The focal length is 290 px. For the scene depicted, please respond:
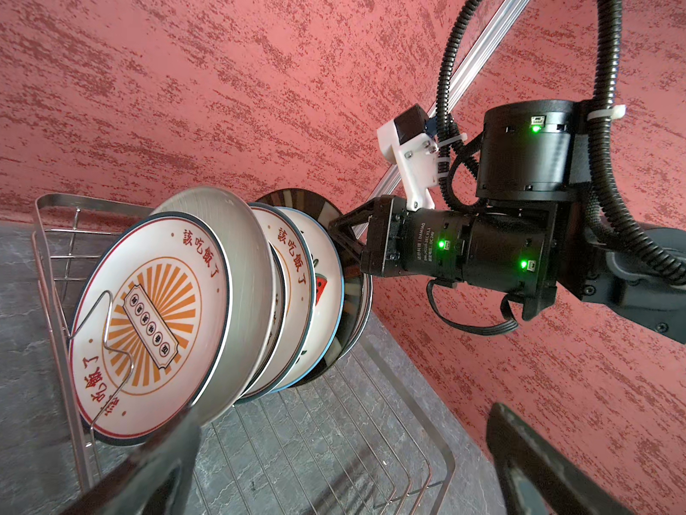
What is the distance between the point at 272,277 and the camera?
8.95 inches

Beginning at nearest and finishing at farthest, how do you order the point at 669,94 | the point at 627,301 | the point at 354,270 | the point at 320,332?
the point at 627,301, the point at 320,332, the point at 354,270, the point at 669,94

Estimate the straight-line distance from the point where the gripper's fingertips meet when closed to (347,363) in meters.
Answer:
0.456

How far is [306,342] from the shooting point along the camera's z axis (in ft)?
0.931

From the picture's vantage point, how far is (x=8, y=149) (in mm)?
318

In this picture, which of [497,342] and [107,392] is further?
[497,342]

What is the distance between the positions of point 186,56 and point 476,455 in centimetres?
77.8

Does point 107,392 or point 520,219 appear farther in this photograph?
point 107,392

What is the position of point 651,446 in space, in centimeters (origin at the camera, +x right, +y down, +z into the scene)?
(54.4, 31.1, 51.1)

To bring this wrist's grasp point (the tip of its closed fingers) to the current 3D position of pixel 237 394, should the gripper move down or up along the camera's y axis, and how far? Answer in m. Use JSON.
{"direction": "down", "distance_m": 0.045}

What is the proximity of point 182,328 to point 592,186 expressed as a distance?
12.28 inches

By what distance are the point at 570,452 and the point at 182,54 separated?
35.58 inches

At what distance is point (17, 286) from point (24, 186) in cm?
13.0

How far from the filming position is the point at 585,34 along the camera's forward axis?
58.9cm

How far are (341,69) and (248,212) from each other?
1.222 feet

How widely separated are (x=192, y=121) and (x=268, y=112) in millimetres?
117

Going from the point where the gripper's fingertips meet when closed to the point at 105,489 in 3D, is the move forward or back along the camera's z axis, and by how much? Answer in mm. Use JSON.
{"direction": "back", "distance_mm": 31}

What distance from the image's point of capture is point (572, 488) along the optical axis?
0.203 ft

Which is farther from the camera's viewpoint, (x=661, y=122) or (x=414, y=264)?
(x=661, y=122)

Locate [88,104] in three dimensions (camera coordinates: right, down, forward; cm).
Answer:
(-29.2, -16.4, 33.1)

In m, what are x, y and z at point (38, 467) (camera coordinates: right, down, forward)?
(-0.230, 0.148, 0.219)

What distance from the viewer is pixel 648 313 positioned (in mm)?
171

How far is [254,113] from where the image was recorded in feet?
1.488

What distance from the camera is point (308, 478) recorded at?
335mm

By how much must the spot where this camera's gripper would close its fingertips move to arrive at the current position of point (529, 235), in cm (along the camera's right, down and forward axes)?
(12.8, -6.4, 10.3)

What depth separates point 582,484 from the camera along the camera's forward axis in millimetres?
63

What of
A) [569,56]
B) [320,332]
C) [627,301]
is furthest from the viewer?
[569,56]
